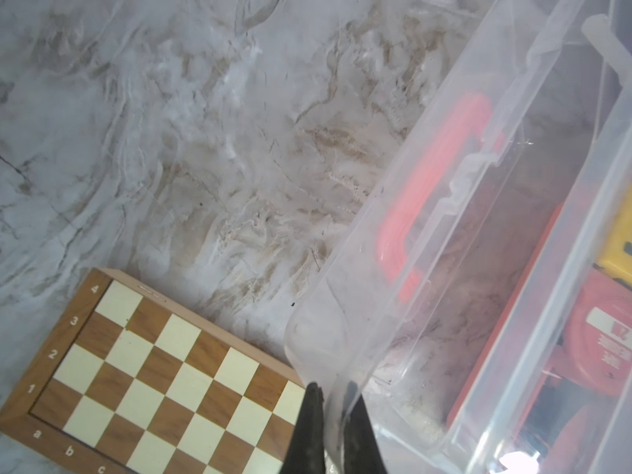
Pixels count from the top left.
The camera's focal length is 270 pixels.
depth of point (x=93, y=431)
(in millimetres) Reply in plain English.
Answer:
Around 201 millimetres.
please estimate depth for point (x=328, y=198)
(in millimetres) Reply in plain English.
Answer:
I'd say 260 millimetres.
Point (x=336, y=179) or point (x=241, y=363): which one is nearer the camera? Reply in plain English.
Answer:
Point (x=241, y=363).
